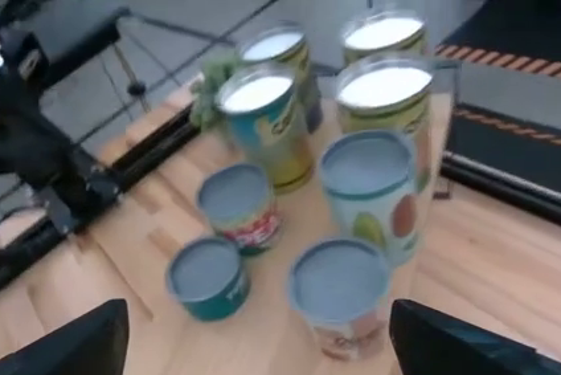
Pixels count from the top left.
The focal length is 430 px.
end effector tip to the grey-topped can at (368, 159) distance: 21.8 cm
the grey round lid at (204, 267) horizontal offset from tool tip: 2.8 cm to the left
the grey round lid at (204, 267) depth along approach from the jaw tips: 22.9 cm
